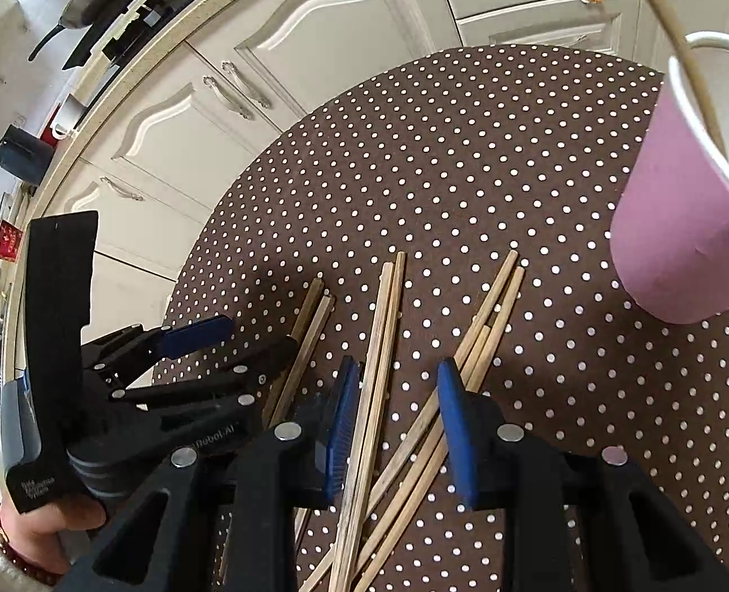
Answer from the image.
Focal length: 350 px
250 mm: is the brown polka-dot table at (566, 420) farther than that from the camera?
no
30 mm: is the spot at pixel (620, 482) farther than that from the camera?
yes
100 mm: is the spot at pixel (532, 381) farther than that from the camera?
yes
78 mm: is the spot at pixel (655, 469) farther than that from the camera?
yes
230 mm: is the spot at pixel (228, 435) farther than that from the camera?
no
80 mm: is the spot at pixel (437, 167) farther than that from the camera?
yes
